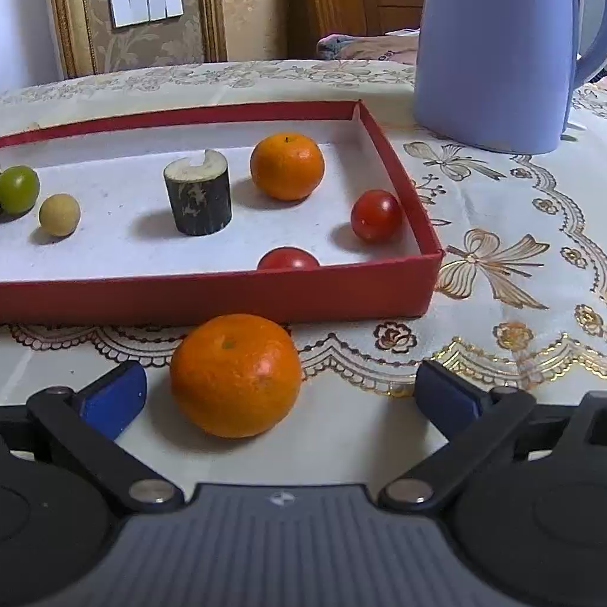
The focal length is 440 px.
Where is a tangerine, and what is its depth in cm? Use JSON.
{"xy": [235, 372], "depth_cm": 12.8}
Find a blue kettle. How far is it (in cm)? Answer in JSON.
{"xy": [500, 67], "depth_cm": 29.3}
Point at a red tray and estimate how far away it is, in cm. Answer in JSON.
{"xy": [3, 287], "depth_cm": 16.2}
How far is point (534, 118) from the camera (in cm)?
30.8
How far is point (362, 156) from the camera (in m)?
0.299
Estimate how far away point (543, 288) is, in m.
0.190
